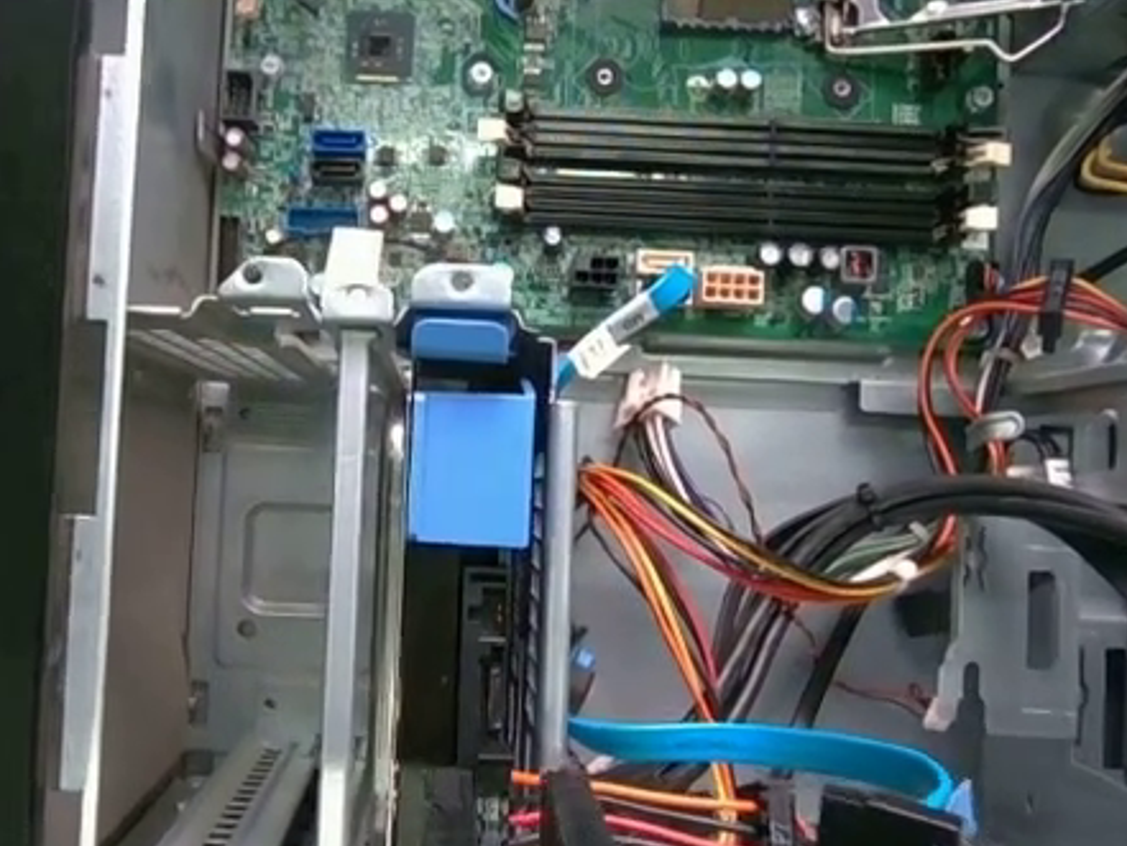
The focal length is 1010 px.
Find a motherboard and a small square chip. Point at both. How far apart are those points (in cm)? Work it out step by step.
Motherboard: at (525, 42), depth: about 32.5 cm
Small square chip: at (376, 34), depth: about 32.4 cm
Difference across the image: about 4.8 cm
Depth difference = 32.5 - 32.4 = 0.1 cm
Distance = sqrt(difference across the image^2 + depth difference^2) = sqrt(4.8^2 + 0.1^2) = 4.8 cm
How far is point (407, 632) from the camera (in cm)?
18.0
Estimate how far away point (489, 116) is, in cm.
32.4
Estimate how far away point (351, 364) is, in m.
0.18
